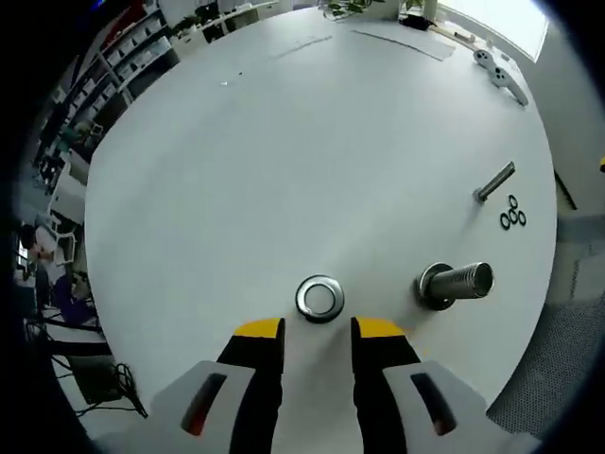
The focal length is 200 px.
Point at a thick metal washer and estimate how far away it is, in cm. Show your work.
Pixel: (324, 281)
Edge pixels: (295, 299), (343, 299)
Apparent size = 343 − 295 = 48 px
True size ≈ 3.6 cm
Depth = focal length × true size ÷ apparent size = 200 × 3.6 ÷ 48 = 15.0 cm
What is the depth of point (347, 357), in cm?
12.7
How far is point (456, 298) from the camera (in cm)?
9.1
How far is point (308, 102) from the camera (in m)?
0.21
